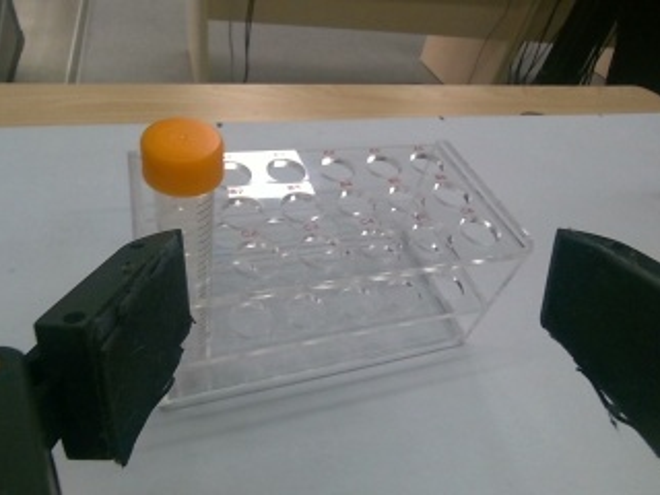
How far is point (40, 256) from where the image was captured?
0.23 meters

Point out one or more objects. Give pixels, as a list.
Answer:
- clear rack [337, 256]

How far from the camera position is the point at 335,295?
19.2 cm

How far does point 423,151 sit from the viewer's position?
22.7cm

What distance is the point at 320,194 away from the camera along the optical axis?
18.9cm

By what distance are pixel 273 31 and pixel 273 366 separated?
2324mm

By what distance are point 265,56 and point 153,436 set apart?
206.3cm

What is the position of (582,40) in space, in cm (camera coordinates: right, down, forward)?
(75.8, -62.2, 135.2)

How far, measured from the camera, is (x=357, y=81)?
78.60 inches

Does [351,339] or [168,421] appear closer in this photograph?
[168,421]

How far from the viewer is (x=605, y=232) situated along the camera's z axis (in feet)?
1.09

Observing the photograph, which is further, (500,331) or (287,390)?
(500,331)

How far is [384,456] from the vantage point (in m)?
0.19

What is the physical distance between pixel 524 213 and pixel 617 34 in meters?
1.37

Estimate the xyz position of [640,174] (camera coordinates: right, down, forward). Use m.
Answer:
(0.277, -0.065, 0.403)

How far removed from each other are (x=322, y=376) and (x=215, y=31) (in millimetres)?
1533

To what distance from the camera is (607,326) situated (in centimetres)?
8.2

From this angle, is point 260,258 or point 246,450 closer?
point 260,258
